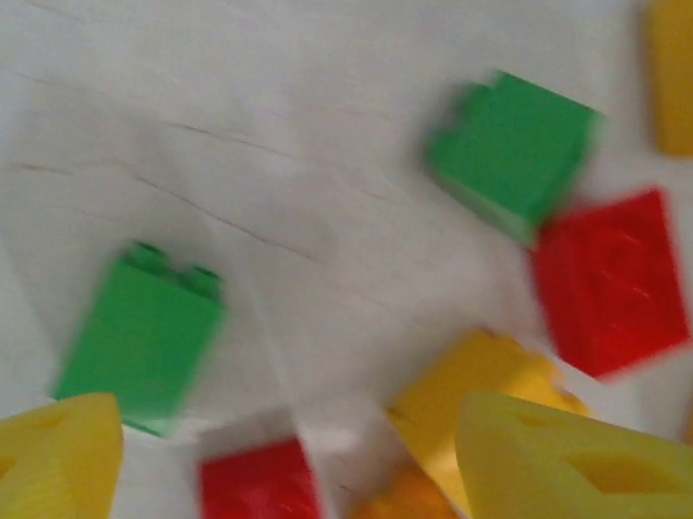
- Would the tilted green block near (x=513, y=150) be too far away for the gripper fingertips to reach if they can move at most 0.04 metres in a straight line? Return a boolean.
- True
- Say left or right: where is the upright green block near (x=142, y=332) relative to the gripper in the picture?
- Left.
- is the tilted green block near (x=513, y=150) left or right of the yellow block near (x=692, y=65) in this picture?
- Left.
